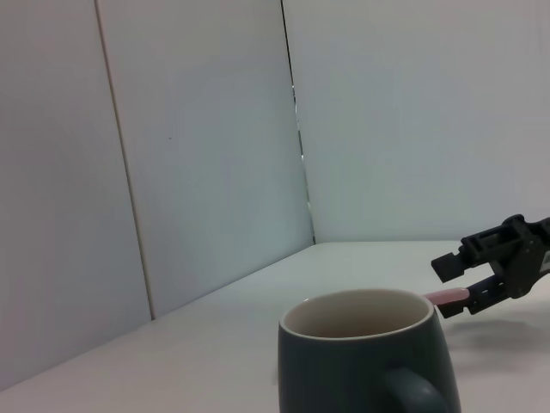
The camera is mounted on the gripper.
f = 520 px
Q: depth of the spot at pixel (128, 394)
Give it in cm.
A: 43.0
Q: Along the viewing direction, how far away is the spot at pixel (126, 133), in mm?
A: 602
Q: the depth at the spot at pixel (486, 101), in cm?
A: 74.1
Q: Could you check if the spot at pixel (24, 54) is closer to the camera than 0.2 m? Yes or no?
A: No
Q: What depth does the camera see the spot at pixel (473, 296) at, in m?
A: 0.444
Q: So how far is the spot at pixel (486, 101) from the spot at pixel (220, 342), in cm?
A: 50.6
